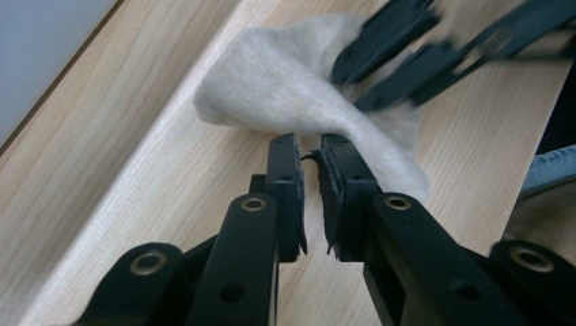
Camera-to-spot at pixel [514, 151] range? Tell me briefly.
I'd say 6.2 inches.
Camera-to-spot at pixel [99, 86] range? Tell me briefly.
I'd say 5.2 inches.
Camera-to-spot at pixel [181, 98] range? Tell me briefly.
I'd say 5.4 inches.
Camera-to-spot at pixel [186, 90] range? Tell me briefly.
I'd say 5.4 inches.
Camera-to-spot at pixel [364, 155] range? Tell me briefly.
I'd say 3.4 inches.
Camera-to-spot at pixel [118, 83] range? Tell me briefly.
I'd say 5.3 inches.
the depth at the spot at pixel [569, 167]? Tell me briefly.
9.2 inches, roughly.
